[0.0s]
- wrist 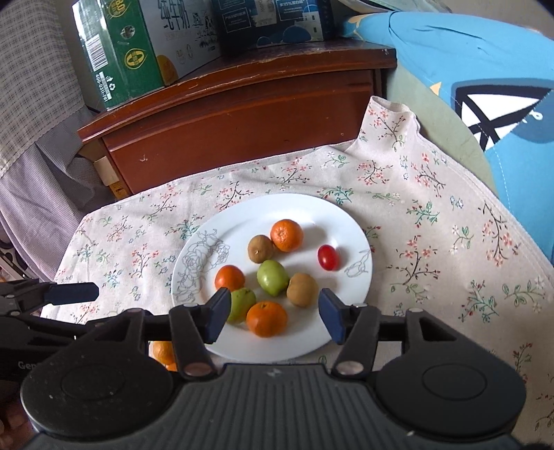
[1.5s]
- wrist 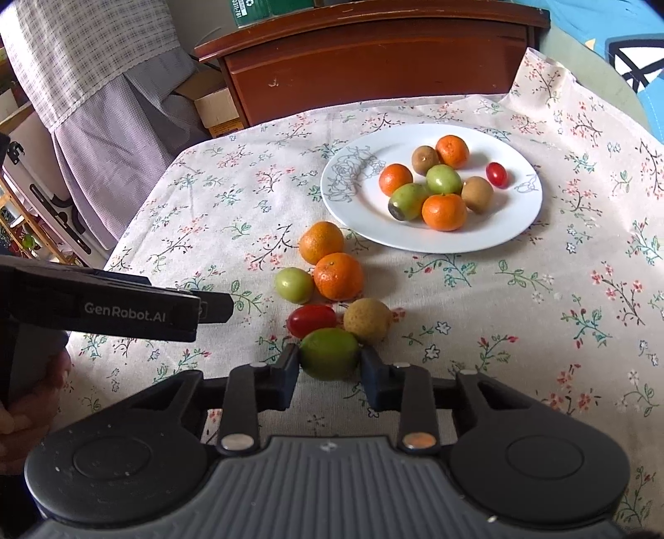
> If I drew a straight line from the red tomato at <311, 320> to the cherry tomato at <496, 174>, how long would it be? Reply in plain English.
I'd say 8.0 in.
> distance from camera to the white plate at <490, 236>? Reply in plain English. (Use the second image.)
About 7.8 in.
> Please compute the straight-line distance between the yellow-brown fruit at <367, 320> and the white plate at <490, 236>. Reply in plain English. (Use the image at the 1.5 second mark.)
Roughly 4.4 in in a straight line.
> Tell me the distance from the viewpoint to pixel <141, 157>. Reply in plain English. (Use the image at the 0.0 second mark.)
Its depth is about 14.6 in.
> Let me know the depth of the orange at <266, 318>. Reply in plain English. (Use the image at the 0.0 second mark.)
Somewhere near 7.7 in.
